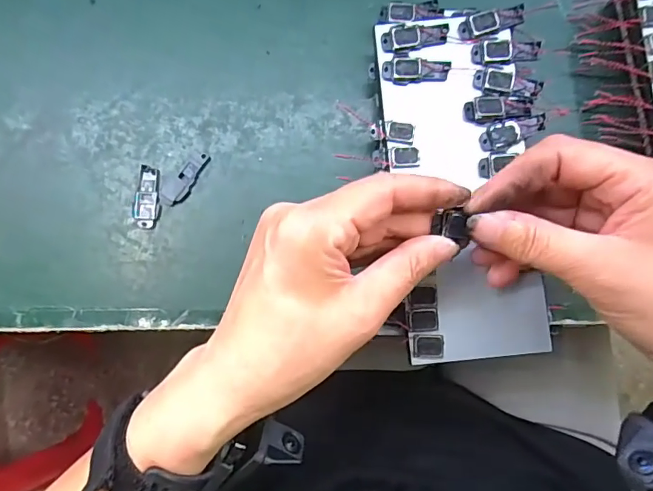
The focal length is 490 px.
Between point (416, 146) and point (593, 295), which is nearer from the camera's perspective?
point (593, 295)

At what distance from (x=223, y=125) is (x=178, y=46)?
0.061 m

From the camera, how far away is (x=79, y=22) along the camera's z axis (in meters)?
0.326

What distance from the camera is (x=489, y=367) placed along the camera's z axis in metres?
0.453

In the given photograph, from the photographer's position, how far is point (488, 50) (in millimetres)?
291

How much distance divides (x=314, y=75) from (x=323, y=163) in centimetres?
5.8

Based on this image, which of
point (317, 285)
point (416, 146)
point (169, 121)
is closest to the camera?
point (317, 285)

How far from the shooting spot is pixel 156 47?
0.324 metres

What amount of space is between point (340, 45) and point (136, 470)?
0.880ft

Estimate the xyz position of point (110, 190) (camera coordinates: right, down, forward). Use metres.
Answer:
(-0.139, -0.035, 0.315)

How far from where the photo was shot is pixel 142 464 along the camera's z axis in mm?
218

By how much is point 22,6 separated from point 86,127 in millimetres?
96

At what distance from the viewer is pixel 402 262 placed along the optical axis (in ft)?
0.725

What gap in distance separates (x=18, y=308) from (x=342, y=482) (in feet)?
0.806

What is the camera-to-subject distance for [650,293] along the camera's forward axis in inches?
7.51

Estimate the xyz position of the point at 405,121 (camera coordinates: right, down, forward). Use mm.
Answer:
(47, -74, 291)

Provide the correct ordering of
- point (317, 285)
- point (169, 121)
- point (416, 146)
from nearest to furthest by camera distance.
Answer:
point (317, 285) → point (416, 146) → point (169, 121)

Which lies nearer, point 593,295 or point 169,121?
point 593,295

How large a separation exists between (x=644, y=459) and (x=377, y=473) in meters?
0.185

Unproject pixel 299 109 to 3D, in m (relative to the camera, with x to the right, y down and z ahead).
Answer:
(-0.018, -0.089, 0.321)

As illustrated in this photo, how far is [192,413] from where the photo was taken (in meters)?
0.213

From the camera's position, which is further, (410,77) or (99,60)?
(99,60)

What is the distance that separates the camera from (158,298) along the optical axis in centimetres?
31.2
